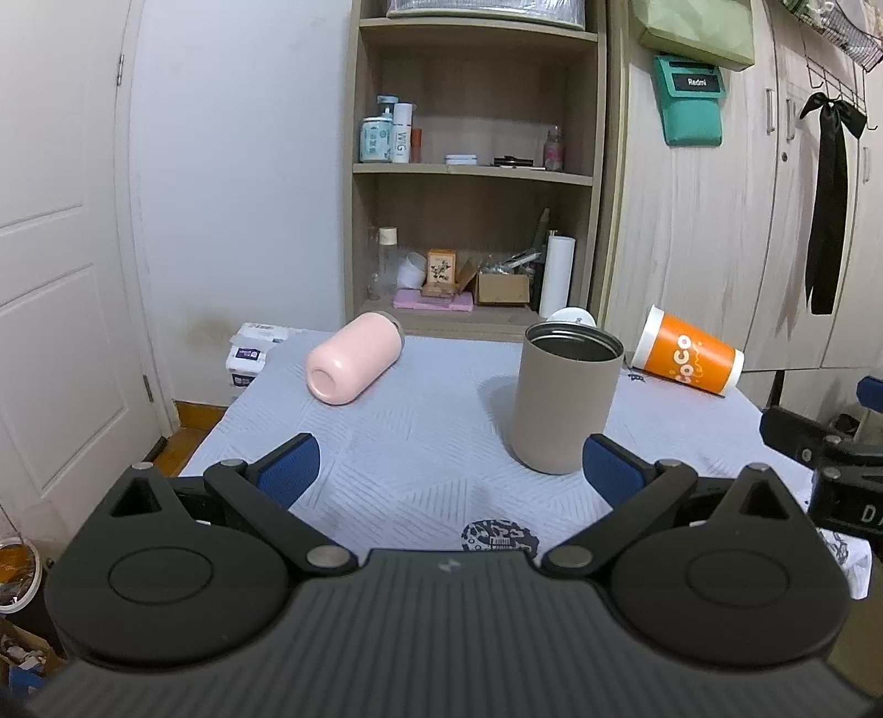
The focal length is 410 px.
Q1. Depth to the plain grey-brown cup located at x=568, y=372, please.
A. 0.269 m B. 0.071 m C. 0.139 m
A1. A

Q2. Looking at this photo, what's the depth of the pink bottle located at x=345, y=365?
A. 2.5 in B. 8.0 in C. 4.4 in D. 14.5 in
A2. D

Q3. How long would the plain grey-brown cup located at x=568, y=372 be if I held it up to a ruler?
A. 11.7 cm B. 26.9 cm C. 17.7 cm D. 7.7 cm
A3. A

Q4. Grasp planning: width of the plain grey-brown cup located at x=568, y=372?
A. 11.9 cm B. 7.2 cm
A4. B

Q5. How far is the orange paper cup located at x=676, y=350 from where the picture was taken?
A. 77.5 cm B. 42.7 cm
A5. B

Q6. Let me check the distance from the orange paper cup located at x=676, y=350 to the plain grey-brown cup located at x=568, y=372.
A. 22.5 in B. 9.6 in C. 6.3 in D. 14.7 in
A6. B

